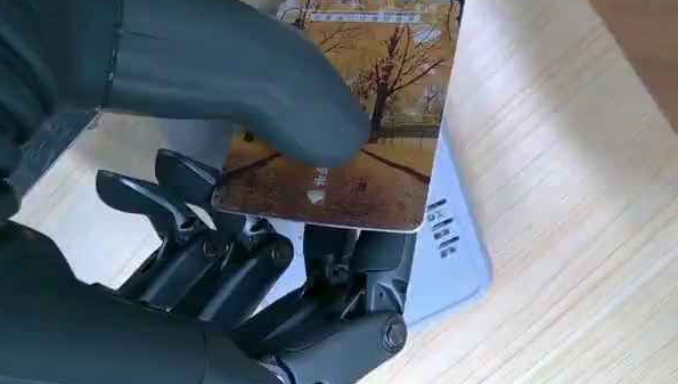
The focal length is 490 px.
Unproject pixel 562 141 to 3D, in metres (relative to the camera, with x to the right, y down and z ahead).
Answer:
(0.096, -0.021, 0.209)

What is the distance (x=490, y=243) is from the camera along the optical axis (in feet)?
0.724

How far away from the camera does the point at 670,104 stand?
0.199 metres

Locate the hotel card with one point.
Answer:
[403,103]

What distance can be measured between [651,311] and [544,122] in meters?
0.127

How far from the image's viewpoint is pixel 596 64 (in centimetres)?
20.0

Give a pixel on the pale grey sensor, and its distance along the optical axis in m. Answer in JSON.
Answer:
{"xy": [451, 258], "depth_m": 0.212}

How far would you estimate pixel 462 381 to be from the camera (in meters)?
0.246

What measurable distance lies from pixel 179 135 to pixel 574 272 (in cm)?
19.0

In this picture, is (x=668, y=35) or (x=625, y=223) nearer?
(x=668, y=35)

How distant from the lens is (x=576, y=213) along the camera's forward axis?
0.723 feet

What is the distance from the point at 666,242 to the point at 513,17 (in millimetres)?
137

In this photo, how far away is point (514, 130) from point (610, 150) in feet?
0.155

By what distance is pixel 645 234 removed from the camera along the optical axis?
0.751ft

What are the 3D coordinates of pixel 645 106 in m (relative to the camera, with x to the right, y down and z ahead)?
(0.132, -0.037, 0.209)

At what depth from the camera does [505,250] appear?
0.731ft

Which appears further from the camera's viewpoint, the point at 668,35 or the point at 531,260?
the point at 531,260

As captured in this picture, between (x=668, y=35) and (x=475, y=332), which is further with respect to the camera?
(x=475, y=332)

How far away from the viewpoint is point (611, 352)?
0.831 ft
